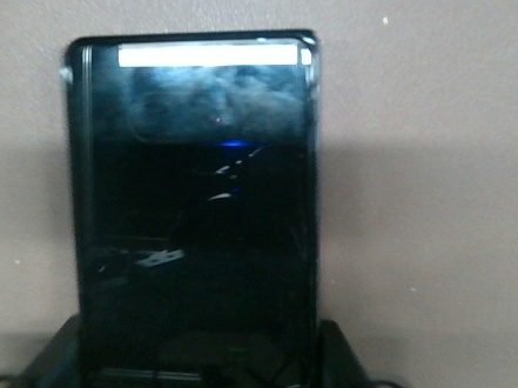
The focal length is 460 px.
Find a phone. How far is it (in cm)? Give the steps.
Position in the image: (194, 127)
Opposite edges: (77, 243), (316, 239)
Span in pixels = sqrt((316 - 77)^2 + (243 - 239)^2) = 239 px
Real span ≈ 6.7 cm
Distance = focal length * real span / span in pixels = 460 * 6.7 / 239 = 12.9 cm
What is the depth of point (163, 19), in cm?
13.2
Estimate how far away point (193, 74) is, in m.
0.12
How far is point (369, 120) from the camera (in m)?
0.14
